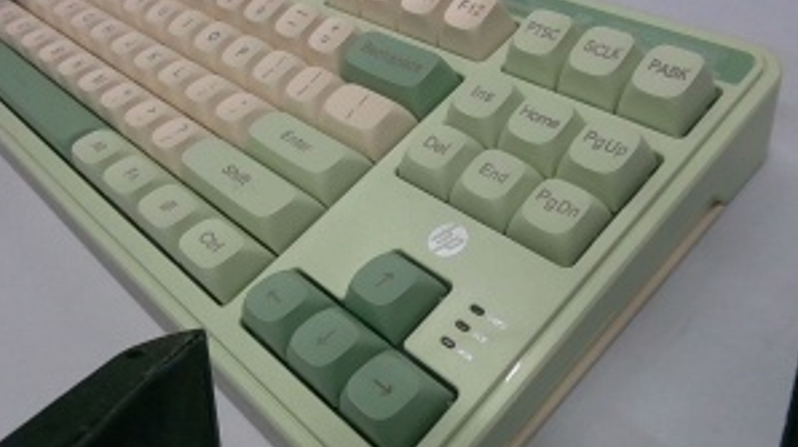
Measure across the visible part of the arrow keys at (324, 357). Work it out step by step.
Actual size: about 1.7 cm
Edges: (305, 379), (357, 322)
Apparent size = sqrt((357 - 305)^2 + (379 - 322)^2) = 77 px
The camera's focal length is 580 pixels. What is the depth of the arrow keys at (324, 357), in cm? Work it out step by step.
Distance = focal length * actual size / apparent size = 580 * 1.7 / 77 = 12.8 cm
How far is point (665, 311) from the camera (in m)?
0.148
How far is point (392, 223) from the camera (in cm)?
14.9
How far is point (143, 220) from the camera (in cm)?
16.3
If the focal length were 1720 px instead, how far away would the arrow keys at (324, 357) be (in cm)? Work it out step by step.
Distance = focal length * actual size / apparent size = 1720 * 1.7 / 77 = 38.0 cm
